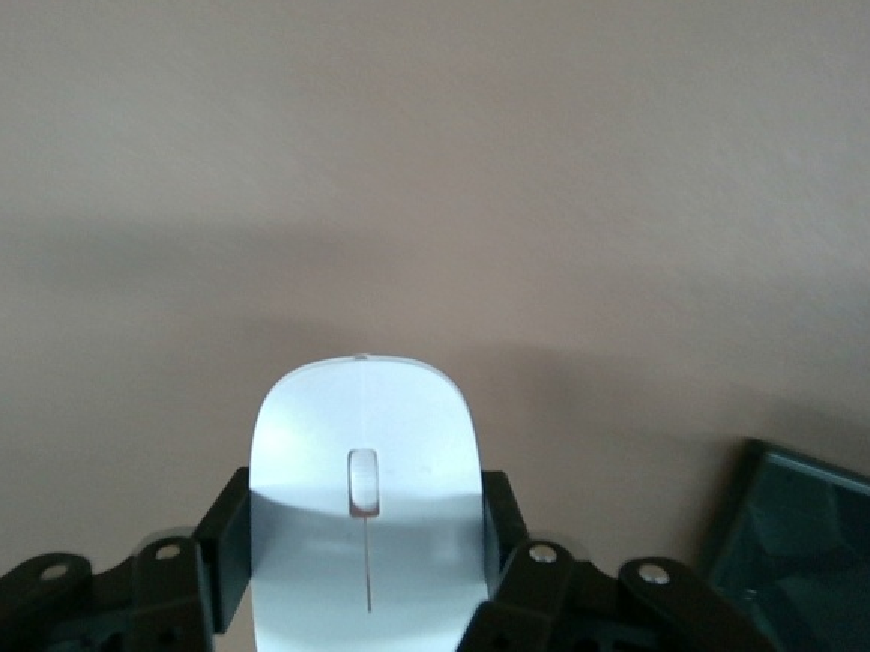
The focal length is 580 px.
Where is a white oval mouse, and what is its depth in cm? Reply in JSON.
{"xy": [367, 482], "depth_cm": 13.3}
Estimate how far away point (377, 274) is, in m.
0.24
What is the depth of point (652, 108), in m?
0.21
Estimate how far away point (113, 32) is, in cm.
24.3
